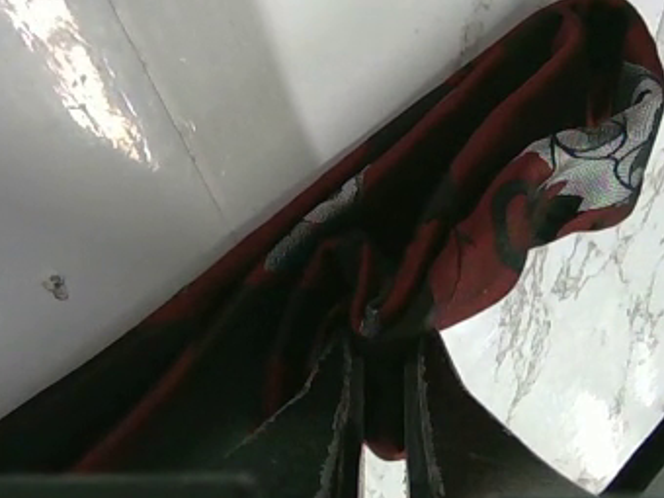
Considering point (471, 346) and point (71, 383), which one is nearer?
point (71, 383)

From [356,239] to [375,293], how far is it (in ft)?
0.038

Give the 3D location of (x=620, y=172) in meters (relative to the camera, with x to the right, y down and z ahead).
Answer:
(0.054, -0.014, 0.140)

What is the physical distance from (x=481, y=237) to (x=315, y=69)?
0.130ft

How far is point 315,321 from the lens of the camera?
135mm

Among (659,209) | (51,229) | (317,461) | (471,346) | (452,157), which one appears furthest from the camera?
(659,209)

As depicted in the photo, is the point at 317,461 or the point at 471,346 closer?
the point at 317,461

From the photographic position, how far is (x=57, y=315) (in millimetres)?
117

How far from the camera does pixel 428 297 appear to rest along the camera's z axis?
12.6 centimetres

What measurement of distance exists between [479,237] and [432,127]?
25 mm

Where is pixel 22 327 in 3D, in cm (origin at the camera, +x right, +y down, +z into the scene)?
(-4.5, 1.1, 11.4)

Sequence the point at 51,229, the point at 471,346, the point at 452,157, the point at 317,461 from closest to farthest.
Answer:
the point at 317,461 < the point at 51,229 < the point at 452,157 < the point at 471,346

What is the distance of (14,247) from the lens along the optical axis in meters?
0.108

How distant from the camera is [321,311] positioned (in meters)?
0.135

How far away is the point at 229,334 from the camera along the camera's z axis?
128 millimetres

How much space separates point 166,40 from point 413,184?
53mm

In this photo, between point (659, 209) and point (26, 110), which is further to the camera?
point (659, 209)

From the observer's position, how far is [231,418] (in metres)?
0.132

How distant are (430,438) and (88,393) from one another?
5.8 centimetres

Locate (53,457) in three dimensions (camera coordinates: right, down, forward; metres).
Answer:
(-0.042, 0.032, 0.120)

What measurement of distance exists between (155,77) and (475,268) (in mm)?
60

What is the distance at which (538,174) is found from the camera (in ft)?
0.430

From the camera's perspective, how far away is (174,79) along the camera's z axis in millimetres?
113
